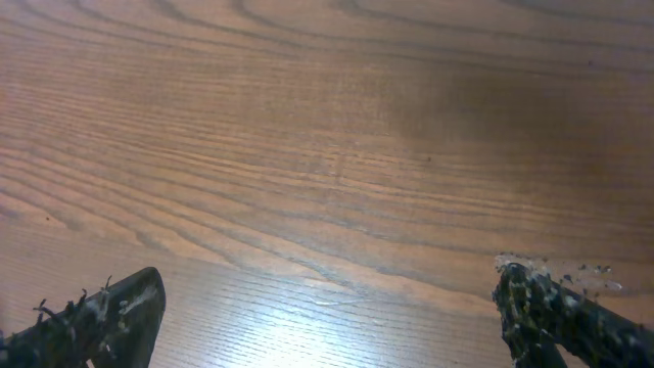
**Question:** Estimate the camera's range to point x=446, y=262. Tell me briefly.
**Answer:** The depth is 25 cm.

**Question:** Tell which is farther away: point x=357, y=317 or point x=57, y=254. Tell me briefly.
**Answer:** point x=57, y=254

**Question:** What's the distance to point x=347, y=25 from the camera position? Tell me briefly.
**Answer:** Point x=347, y=25 sits about 29 cm away.

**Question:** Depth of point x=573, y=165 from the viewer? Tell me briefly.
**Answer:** That's 24 cm.

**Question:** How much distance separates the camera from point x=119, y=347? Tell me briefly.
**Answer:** It's 8 cm away.

